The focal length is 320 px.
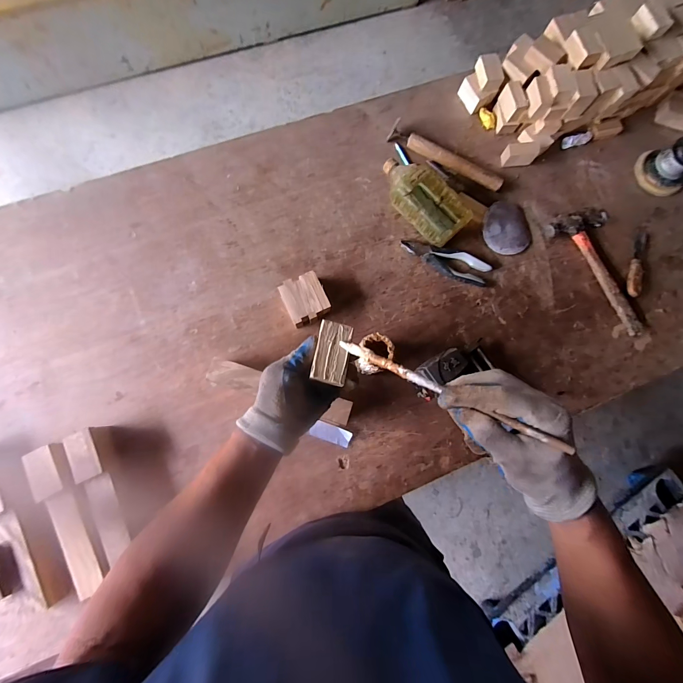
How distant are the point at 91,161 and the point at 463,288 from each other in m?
1.68

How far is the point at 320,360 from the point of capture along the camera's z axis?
1.364 feet

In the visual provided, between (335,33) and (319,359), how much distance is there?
198.9cm

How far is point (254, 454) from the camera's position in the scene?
0.38 metres

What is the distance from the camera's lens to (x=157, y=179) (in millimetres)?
683

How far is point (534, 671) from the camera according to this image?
1079mm

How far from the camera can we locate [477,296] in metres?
0.69

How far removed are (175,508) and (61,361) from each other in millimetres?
480

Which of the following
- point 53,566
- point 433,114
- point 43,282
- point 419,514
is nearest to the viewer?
point 53,566

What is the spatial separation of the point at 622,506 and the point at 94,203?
1.92 meters

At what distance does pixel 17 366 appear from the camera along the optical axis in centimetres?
60.9

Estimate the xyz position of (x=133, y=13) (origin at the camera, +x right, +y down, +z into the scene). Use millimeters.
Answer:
(-828, -1311, 1294)

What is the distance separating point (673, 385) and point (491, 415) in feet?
5.46

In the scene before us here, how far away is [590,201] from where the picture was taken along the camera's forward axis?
741mm

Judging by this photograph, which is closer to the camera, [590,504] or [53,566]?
[590,504]

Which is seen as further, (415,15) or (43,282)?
(415,15)

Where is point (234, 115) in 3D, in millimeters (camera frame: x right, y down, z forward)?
(-502, -1056, 1513)

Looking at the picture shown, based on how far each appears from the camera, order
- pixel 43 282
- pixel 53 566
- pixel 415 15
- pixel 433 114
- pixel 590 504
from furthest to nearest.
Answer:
pixel 415 15 → pixel 433 114 → pixel 43 282 → pixel 53 566 → pixel 590 504

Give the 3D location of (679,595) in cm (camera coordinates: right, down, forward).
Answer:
(117.5, 88.2, 112.7)

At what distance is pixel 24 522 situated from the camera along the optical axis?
54.0cm

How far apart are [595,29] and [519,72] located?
142mm

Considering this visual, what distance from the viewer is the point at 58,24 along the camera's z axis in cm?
126.6

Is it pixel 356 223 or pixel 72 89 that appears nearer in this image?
pixel 356 223
